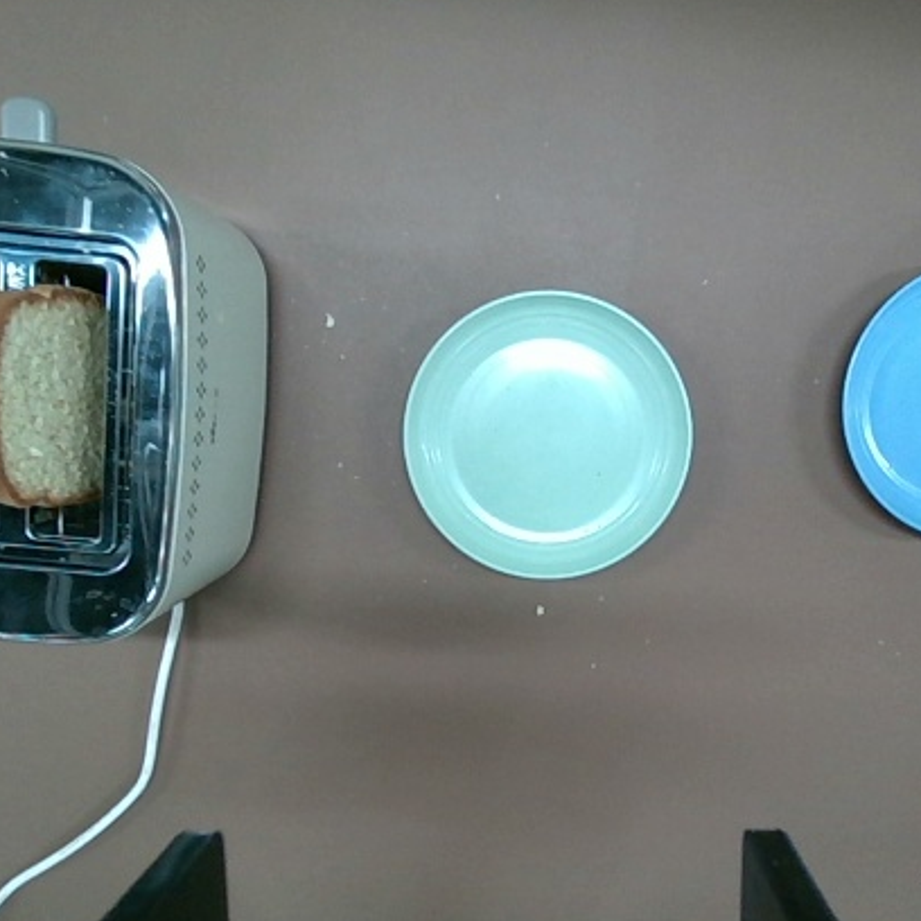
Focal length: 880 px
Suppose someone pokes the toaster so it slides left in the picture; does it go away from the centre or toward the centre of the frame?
away from the centre
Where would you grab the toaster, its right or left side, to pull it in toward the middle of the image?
right
